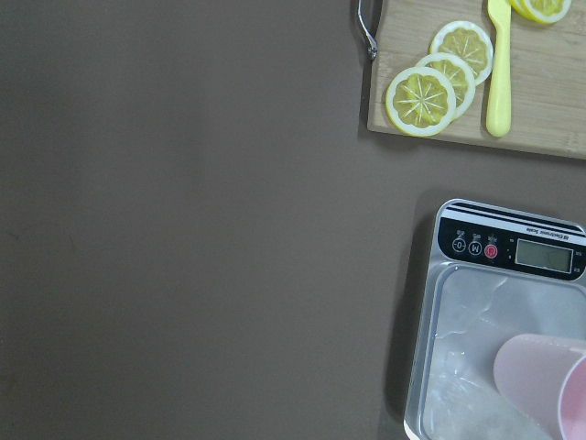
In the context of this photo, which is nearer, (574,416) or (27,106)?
(574,416)

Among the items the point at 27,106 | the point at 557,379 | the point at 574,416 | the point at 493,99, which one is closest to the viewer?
the point at 557,379

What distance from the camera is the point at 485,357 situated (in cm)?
33.7

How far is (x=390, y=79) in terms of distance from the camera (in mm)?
354

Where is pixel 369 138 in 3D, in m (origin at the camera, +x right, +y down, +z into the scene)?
(0.066, -0.072, 0.369)

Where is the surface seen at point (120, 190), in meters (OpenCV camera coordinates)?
(-0.138, -0.026, 0.340)

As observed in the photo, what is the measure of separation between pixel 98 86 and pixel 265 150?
0.142 meters

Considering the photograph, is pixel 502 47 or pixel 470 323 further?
pixel 502 47

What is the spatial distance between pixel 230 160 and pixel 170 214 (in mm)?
65

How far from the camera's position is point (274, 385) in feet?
1.152

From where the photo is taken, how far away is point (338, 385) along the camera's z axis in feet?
1.176

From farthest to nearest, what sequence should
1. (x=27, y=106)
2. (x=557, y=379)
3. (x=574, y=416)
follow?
(x=27, y=106)
(x=574, y=416)
(x=557, y=379)

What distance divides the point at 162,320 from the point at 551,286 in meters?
0.317

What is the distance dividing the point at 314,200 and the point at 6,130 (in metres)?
0.248

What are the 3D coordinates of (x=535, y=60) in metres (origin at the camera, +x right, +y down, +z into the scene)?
(0.214, -0.143, 0.376)

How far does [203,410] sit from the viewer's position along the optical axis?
0.343m

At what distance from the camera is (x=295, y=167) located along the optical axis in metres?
0.360

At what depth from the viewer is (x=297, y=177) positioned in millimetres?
360

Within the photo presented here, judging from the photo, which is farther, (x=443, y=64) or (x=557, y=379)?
(x=443, y=64)

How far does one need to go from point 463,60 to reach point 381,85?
0.249 ft

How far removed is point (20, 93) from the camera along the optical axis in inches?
13.07

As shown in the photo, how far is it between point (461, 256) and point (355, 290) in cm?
9.2

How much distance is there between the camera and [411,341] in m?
0.368
